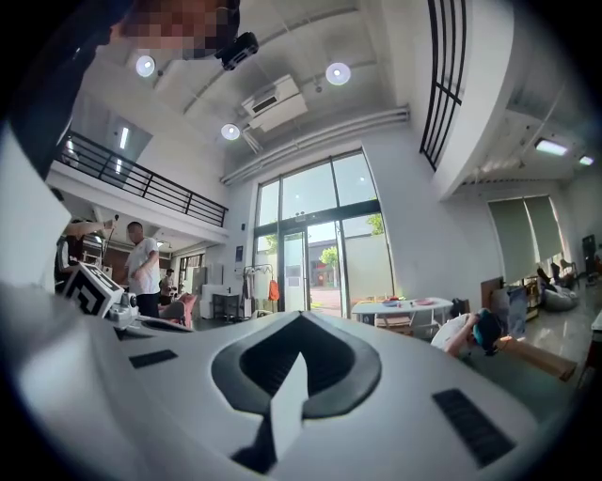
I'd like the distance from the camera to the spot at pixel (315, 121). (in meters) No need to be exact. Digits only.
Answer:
3.9
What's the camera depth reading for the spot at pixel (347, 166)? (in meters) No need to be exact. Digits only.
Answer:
3.6
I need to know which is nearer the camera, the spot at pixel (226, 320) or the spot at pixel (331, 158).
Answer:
spot at pixel (226, 320)
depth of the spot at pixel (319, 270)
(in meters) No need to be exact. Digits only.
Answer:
3.3
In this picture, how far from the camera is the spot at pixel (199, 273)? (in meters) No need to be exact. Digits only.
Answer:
4.0
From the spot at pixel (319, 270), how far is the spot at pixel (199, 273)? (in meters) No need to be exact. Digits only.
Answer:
3.9
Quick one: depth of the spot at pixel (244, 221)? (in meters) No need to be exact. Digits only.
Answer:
4.2
